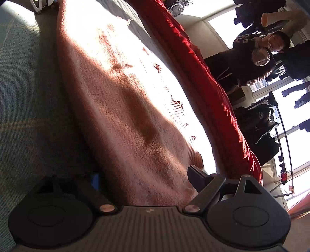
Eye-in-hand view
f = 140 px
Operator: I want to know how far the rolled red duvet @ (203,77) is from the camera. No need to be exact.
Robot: Depth: 61 cm.
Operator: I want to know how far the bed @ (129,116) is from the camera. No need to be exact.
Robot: Depth: 17 cm.
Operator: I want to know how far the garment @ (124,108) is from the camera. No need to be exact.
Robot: Depth: 17 cm.
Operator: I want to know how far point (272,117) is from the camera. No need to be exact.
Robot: Depth: 113 cm.
